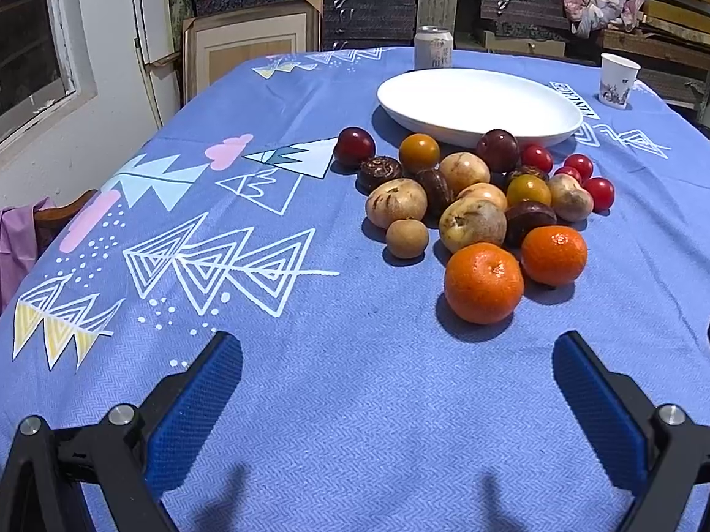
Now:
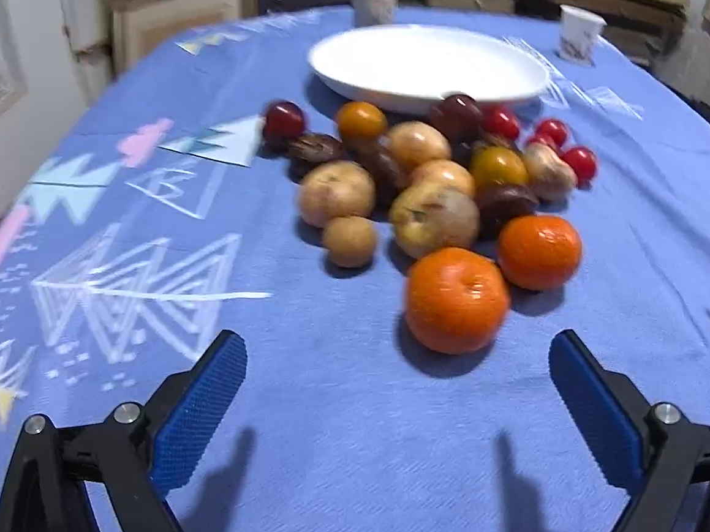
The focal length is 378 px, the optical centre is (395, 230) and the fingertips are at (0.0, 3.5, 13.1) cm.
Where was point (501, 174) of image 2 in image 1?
[528, 195]
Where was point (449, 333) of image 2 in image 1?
[475, 303]
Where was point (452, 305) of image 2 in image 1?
[479, 280]
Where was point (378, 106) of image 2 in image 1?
[435, 138]
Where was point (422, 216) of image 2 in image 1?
[463, 221]
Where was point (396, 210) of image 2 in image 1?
[443, 217]
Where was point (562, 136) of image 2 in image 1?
[587, 170]
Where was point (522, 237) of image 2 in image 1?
[539, 241]
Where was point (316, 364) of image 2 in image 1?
[372, 325]
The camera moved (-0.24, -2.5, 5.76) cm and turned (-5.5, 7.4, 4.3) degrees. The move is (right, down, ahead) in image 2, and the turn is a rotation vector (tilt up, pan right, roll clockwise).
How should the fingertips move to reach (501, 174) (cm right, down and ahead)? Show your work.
In image 1: (528, 195)
Lens distortion: too large to triangulate
Estimated depth ≈ 23.0 cm
Right of the camera ≈ 6.7 cm
Down from the camera ≈ -3.5 cm
From the fingertips = (right, down, depth) − fingertips = (6.7, -3.5, 23.0) − (0.0, 3.5, 13.1) = (6.7, -7.0, 9.9) cm
If I closed now, would that point be between the fingertips? no
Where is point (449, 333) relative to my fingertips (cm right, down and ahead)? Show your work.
In image 1: (475, 303)
Lens distortion: small
Without the rotation = (475, 303) rotated by (5.5, -7.4, -4.3) degrees = (428, 261)
Shift in y = 261 − 333 = -72 px
Pixels from centre = 261 − 230 = 31 px
Depth = (focal length × move down − pixels from centre × move ahead) ÷ shift = (378 × (-2.5) − 31 × 5.76) ÷ (-72) = (-945 − 178.56) ÷ (-72) = -1123.56 ÷ (-72) = 15.6 cm
Right of the camera ≈ 2.3 cm
Down from the camera ≈ 4.4 cm
From the fingertips = (right, down, depth) − fingertips = (2.3, 4.4, 15.6) − (0.0, 3.5, 13.1) = (2.3, 0.9, 2.5) cm
If I closed now, would that point be between the fingertips? no
